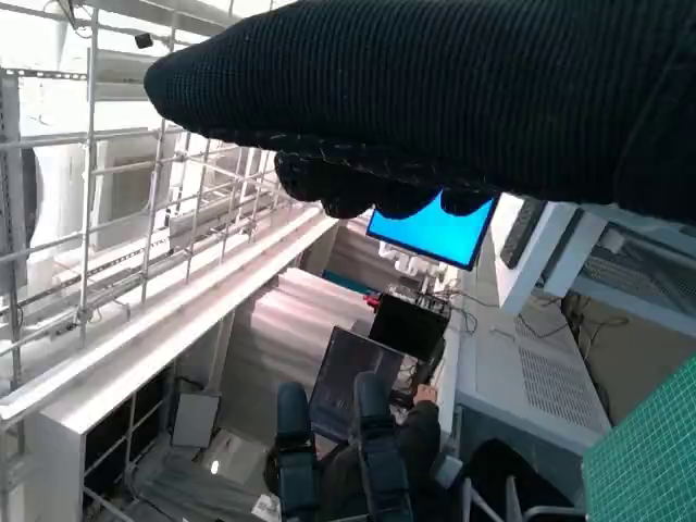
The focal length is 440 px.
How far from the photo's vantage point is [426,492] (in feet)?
4.578

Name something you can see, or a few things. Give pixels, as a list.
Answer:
- blue screen (435, 231)

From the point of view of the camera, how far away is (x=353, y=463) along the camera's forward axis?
1.352 m
